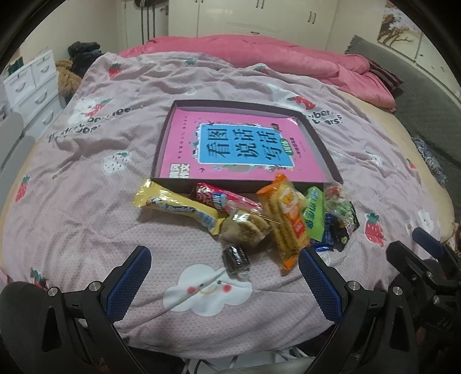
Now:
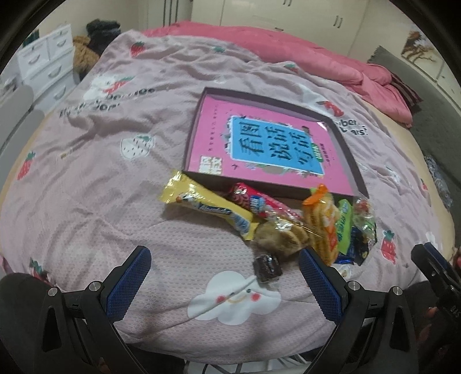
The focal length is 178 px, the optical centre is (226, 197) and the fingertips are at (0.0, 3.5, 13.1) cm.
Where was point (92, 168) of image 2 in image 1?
[79, 185]
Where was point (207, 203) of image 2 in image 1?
[172, 203]
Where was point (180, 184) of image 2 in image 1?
[149, 190]
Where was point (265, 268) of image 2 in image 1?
[232, 259]
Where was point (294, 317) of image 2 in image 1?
[270, 307]
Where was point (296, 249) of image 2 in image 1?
[259, 238]
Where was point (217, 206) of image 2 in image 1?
[181, 205]
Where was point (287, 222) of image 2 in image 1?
[245, 213]
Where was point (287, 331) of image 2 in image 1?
[266, 322]
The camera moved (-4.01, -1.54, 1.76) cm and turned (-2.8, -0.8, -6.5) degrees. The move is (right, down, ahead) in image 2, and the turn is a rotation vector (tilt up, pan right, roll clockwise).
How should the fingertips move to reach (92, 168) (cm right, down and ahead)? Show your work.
In image 1: (79, 185)
Lens distortion: too large to triangulate
Estimated depth ≈ 20.4 cm
Right of the camera ≈ -19.8 cm
Down from the camera ≈ -4.3 cm
Offset = (right, down, depth) − fingertips = (-19.8, -4.3, 20.4) − (0.0, 3.5, 13.1) = (-19.8, -7.8, 7.3) cm
Is that point where the fingertips would close? no
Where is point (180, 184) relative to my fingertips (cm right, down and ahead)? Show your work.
In image 1: (149, 190)
Lens distortion: too large to triangulate
Estimated depth ≈ 18.6 cm
Right of the camera ≈ -5.0 cm
Down from the camera ≈ -1.3 cm
Offset = (right, down, depth) − fingertips = (-5.0, -1.3, 18.6) − (0.0, 3.5, 13.1) = (-5.0, -4.8, 5.5) cm
Is that point where the fingertips would close? no
